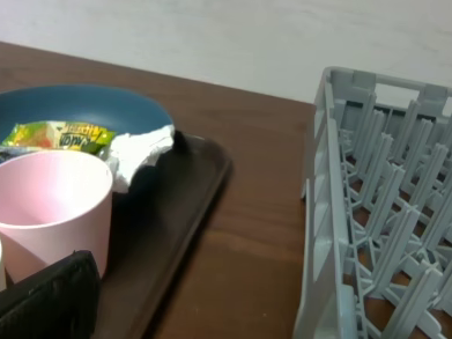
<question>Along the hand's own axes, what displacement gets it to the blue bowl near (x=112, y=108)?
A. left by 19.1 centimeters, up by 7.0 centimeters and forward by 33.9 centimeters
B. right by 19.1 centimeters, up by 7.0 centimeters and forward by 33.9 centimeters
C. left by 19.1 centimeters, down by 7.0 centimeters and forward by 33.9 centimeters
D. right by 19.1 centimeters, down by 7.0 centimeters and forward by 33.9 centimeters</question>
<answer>C. left by 19.1 centimeters, down by 7.0 centimeters and forward by 33.9 centimeters</answer>
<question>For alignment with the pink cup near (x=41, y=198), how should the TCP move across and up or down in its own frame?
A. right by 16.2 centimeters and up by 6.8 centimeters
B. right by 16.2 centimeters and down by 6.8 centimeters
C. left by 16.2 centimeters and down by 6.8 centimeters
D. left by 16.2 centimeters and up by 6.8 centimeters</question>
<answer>C. left by 16.2 centimeters and down by 6.8 centimeters</answer>
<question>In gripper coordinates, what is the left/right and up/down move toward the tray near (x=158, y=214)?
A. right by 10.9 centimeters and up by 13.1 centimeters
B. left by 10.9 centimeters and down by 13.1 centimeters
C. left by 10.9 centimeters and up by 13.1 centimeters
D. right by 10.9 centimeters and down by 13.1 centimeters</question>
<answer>B. left by 10.9 centimeters and down by 13.1 centimeters</answer>
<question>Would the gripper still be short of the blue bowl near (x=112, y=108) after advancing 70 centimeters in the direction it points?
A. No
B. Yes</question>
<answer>A. No</answer>
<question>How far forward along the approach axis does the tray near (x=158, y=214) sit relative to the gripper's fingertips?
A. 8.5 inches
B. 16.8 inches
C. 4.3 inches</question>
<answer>A. 8.5 inches</answer>
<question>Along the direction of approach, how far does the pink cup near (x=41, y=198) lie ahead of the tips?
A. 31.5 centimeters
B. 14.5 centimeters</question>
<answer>B. 14.5 centimeters</answer>
